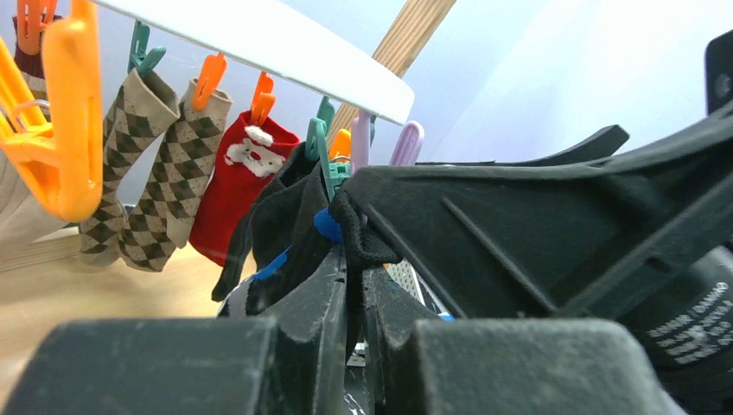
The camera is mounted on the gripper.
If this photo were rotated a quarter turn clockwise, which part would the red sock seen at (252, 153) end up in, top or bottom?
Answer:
top
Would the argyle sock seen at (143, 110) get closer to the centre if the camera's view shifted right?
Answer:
no
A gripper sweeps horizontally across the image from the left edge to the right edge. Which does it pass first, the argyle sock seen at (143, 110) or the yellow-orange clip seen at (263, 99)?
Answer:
the argyle sock
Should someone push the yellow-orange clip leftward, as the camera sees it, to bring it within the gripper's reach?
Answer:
no
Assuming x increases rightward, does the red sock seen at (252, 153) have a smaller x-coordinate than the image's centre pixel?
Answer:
yes
